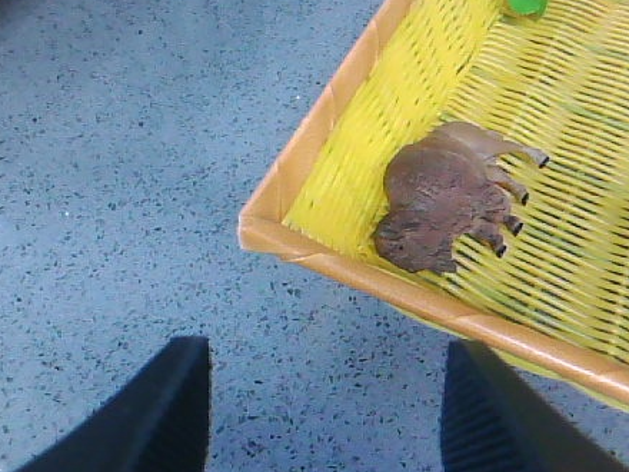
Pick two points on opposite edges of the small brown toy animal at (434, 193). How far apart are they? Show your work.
Real span: about 6.1 cm
Opposite edges: (384, 174), (520, 228)
Span in pixels = sqrt((520 - 384)^2 + (228 - 174)^2) = 146 px
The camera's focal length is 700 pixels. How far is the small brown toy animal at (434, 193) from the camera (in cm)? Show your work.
Distance from the camera = focal length * real span / span in pixels = 700 * 6.1 / 146 = 29.2 cm
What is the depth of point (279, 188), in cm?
24.6
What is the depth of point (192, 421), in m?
0.085
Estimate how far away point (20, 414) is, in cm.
28.3
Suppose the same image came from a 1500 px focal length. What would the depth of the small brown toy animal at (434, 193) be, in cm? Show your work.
Distance from the camera = focal length * real span / span in pixels = 1500 * 6.1 / 146 = 62.7 cm
